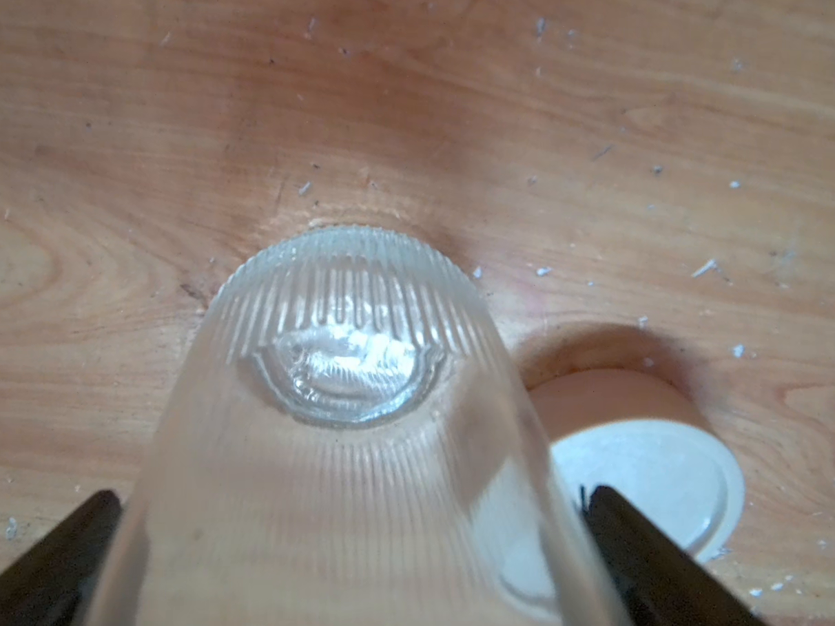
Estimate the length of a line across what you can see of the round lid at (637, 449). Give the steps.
Physical size ≈ 6.6 cm
Edges: (534, 400), (743, 500)
Apparent size = √((743 - 534)² + (500 - 400)²) = 232 px
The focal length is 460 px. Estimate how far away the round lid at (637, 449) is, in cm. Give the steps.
Depth = focal length · physical size / apparent size = 460 · 6.6 / 232 = 13.1 cm
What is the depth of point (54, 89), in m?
0.111
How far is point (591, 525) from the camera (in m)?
0.092
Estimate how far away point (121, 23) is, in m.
0.105
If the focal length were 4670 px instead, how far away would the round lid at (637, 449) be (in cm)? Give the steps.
Depth = focal length · physical size / apparent size = 4670 · 6.6 / 232 = 132.9 cm
